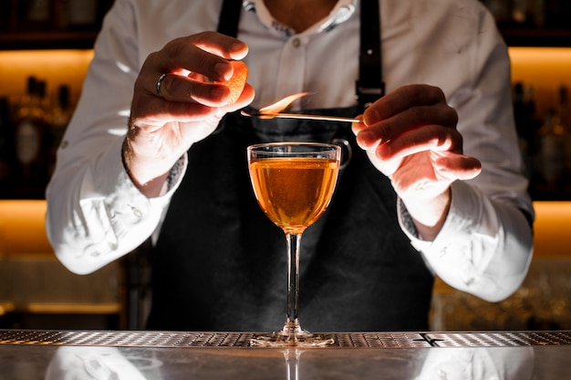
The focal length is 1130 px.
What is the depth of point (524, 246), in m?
1.367
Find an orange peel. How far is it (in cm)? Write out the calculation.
Position in the image: (236, 80)
Edge pixels: (232, 103), (240, 60)
Span in the image = sqrt((240 - 232)**2 + (103 - 60)**2) = 44 px
Actual span ~ 4.1 cm
Distance = focal length * actual span / span in the image = 1130 * 4.1 / 44 = 105.3 cm
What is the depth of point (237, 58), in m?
1.052
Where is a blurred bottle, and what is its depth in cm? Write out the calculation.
Position in the image: (31, 141)
Edge pixels: (30, 196), (32, 77)
Span in the image = sqrt((32 - 30)**2 + (196 - 77)**2) = 119 px
Actual span ~ 24.2 cm
Distance = focal length * actual span / span in the image = 1130 * 24.2 / 119 = 229.8 cm
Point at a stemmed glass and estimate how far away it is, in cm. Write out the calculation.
Position in the image: (293, 212)
Edge pixels: (291, 345), (295, 142)
Span in the image = sqrt((295 - 291)**2 + (345 - 142)**2) = 203 px
Actual span ~ 18.5 cm
Distance = focal length * actual span / span in the image = 1130 * 18.5 / 203 = 103.0 cm
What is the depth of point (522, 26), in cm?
218.1
